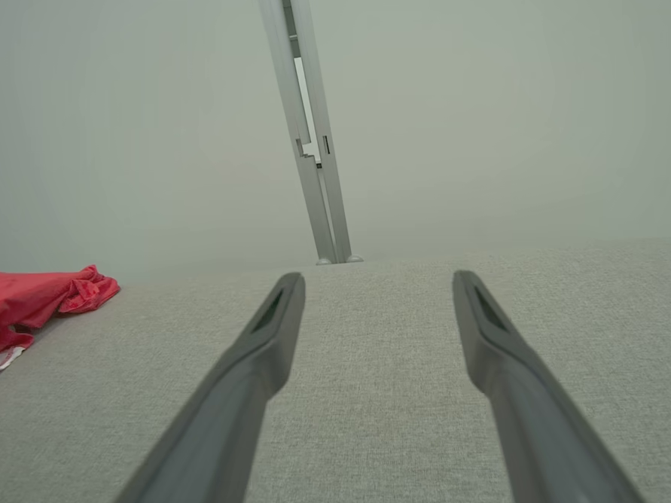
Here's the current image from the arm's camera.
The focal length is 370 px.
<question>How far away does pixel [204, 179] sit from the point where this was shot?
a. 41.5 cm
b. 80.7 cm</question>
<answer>b</answer>
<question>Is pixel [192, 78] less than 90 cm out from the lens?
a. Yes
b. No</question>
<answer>a</answer>
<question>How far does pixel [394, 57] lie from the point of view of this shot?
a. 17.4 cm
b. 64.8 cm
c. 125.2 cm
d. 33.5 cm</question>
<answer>b</answer>
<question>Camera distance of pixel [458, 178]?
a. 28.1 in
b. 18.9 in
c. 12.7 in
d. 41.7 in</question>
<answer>a</answer>
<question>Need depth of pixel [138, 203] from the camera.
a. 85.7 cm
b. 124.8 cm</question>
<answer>a</answer>
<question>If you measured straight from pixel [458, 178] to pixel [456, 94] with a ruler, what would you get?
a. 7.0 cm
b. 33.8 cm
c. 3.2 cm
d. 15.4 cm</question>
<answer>d</answer>
